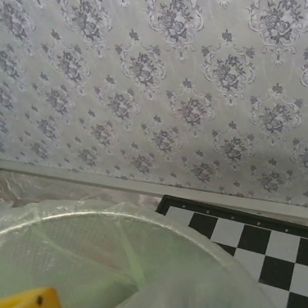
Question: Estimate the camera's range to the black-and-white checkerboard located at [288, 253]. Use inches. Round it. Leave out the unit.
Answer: 17

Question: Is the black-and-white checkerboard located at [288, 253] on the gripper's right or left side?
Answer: right

